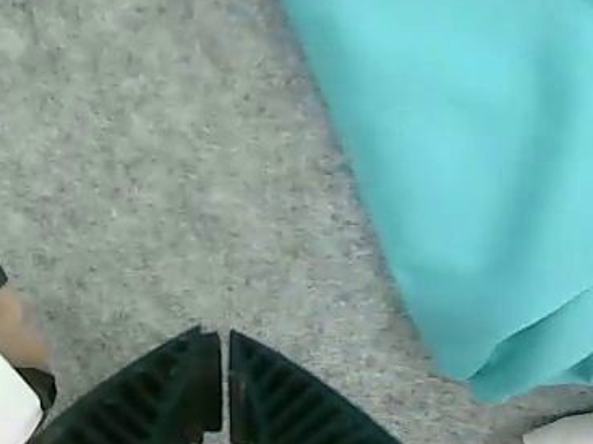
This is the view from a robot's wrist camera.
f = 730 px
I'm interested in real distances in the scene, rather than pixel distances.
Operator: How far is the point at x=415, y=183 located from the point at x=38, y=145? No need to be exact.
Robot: Looks like 10 cm.
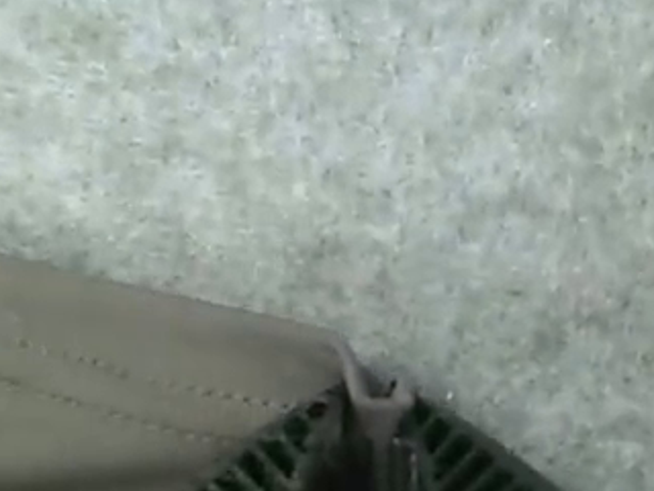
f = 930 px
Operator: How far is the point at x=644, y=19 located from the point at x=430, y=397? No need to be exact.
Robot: Looks like 6 cm.
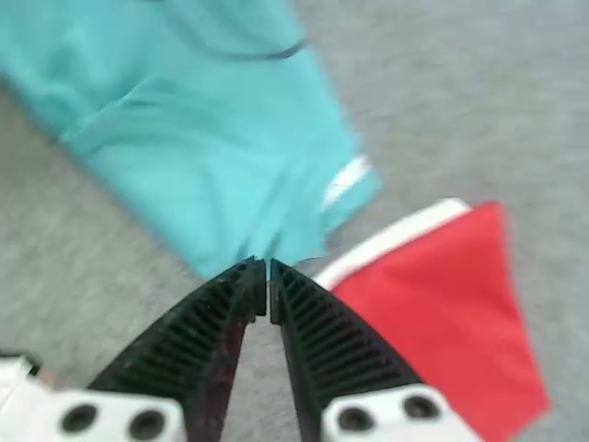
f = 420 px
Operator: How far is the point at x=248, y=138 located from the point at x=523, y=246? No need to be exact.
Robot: Looks like 22 cm.
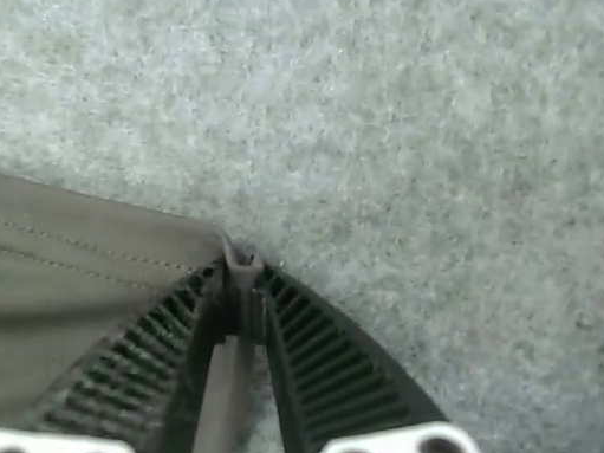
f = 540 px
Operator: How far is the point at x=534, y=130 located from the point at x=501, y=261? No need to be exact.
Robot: Looks like 3 cm.
